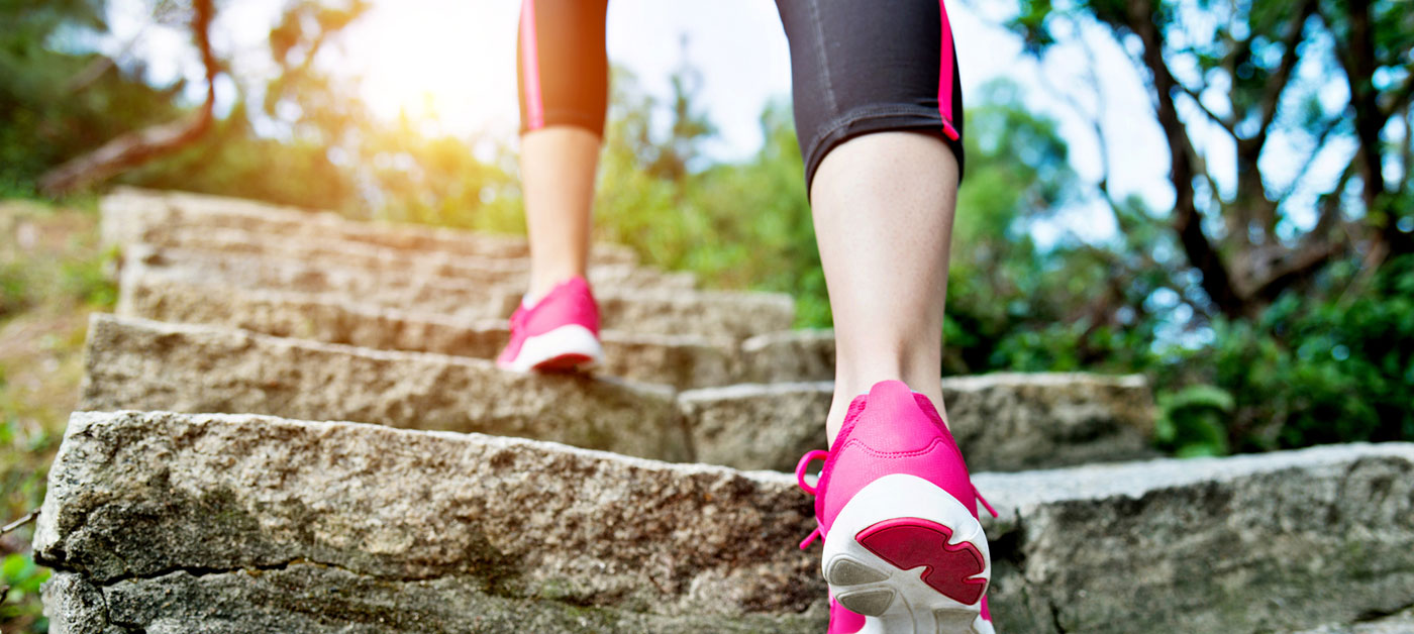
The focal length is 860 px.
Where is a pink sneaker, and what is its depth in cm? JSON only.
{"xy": [554, 330], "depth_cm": 83.5}
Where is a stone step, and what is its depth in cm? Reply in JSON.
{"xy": [580, 400], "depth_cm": 87.6}
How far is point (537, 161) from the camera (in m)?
0.880
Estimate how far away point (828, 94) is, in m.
0.631
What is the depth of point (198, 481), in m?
0.588
